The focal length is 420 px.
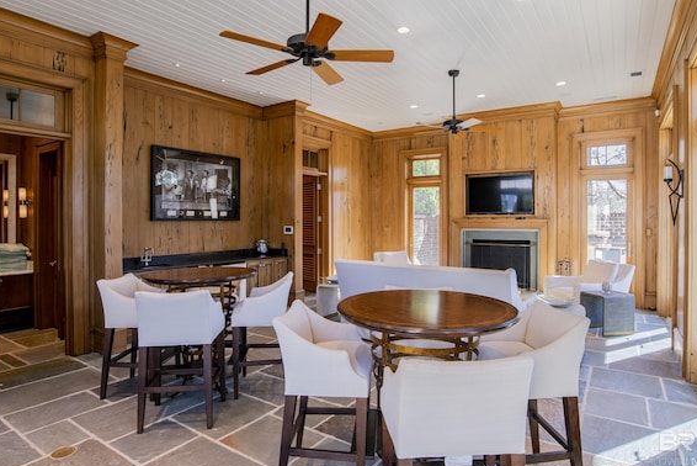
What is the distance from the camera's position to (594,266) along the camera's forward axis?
5838mm

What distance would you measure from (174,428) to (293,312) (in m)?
1.28

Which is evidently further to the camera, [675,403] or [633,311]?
[633,311]

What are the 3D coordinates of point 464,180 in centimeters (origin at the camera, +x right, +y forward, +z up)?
(209, 756, 95)

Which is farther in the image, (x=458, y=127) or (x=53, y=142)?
(x=458, y=127)

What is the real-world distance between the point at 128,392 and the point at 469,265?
581cm

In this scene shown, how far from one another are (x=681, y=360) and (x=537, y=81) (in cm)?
366

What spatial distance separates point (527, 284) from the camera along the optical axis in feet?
23.1

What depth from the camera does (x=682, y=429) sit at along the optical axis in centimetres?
275

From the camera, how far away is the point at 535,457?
2.00 m

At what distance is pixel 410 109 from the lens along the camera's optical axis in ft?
22.6

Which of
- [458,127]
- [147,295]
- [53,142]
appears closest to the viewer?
[147,295]

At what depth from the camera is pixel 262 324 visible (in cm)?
332

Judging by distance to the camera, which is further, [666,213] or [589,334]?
[666,213]

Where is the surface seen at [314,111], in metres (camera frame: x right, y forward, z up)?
(-0.56, 6.98, 2.03)

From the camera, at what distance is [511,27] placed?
395 cm

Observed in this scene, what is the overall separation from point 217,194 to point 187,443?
404 cm

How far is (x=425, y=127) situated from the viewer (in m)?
8.08

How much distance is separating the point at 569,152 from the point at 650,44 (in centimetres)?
258

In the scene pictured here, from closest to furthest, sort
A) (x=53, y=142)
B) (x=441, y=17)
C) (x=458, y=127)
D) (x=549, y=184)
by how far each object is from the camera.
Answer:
1. (x=441, y=17)
2. (x=53, y=142)
3. (x=458, y=127)
4. (x=549, y=184)

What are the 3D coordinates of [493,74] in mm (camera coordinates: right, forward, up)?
(1828, 5282, 2002)

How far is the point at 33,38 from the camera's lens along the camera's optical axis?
3.77m

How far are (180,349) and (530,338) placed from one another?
267 centimetres
